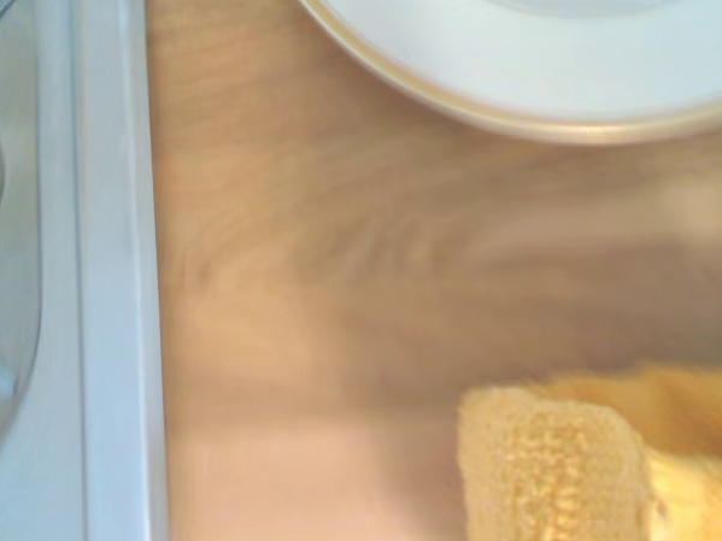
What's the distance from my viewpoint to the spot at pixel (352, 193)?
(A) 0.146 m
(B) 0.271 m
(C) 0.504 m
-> (B) 0.271 m
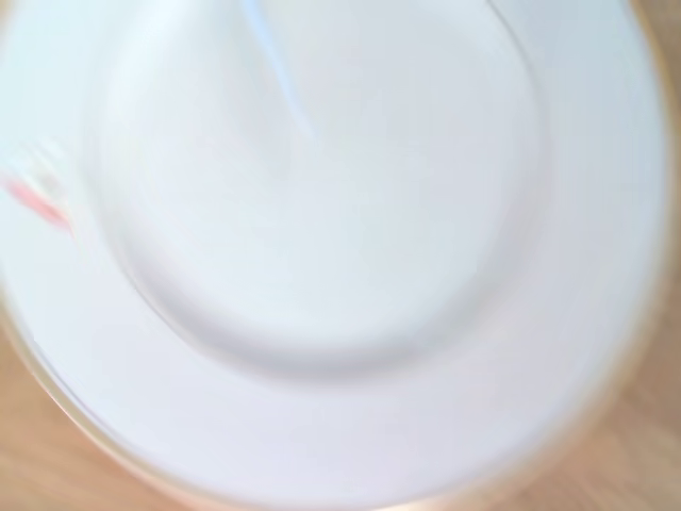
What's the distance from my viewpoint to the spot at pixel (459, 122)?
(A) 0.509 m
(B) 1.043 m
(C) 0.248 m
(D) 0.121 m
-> (C) 0.248 m
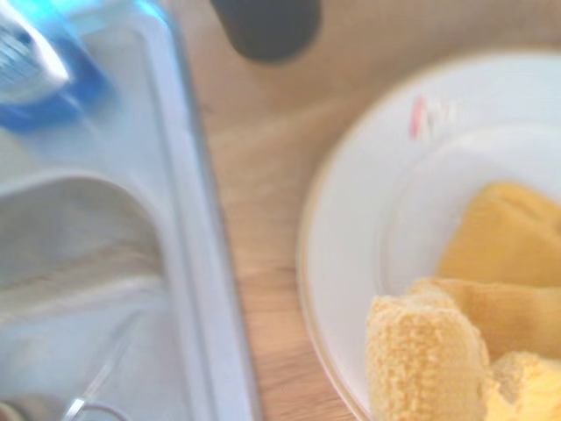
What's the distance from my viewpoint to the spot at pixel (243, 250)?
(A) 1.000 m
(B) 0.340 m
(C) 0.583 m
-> (B) 0.340 m
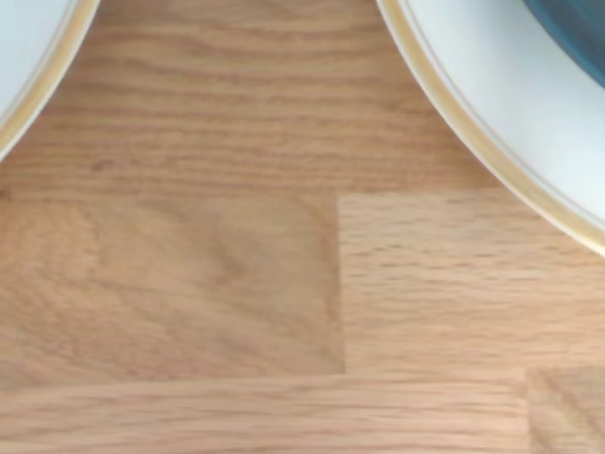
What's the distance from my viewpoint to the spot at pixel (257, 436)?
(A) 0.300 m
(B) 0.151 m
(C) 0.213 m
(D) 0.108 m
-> (C) 0.213 m
